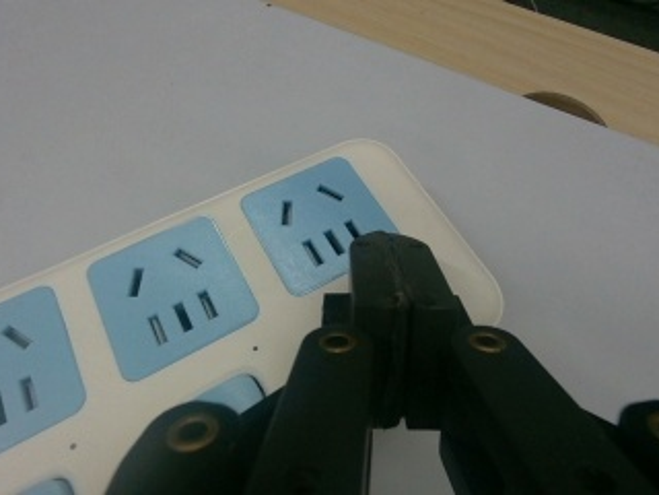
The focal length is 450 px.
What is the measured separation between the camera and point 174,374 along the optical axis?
0.10 metres

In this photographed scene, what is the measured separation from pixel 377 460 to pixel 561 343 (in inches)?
2.66

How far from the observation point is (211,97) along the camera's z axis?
185 mm

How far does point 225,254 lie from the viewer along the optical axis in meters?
0.12

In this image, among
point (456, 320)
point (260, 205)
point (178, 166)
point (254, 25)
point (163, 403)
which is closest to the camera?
point (456, 320)

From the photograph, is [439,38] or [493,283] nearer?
[493,283]

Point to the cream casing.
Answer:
(445,265)

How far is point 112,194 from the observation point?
162 mm

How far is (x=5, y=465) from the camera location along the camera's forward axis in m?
0.09

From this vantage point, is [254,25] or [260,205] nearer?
[260,205]

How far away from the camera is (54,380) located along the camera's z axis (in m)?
0.10

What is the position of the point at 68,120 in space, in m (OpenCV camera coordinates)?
(-0.102, -0.050, 0.179)

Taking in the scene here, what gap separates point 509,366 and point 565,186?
12.4cm

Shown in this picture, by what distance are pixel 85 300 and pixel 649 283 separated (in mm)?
171

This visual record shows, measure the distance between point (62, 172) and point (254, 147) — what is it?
0.229ft

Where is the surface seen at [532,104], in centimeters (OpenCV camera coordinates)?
(8.5, -6.0, 18.5)

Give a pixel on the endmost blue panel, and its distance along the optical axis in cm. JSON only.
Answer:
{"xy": [316, 225], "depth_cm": 12.0}

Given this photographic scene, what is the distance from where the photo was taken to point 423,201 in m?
0.12

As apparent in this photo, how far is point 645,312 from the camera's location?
14.1 cm
